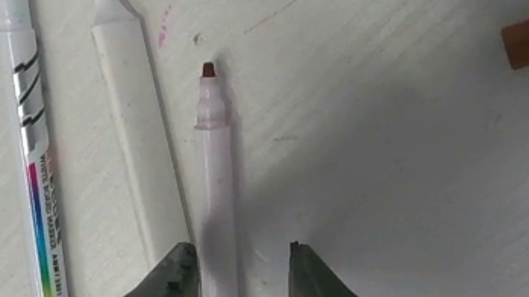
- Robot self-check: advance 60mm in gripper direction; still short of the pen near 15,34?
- Nope
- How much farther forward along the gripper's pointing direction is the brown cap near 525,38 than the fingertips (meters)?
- 0.013m
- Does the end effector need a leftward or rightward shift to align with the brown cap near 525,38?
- Right
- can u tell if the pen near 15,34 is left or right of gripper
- Left
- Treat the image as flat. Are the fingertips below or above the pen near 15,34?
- Below
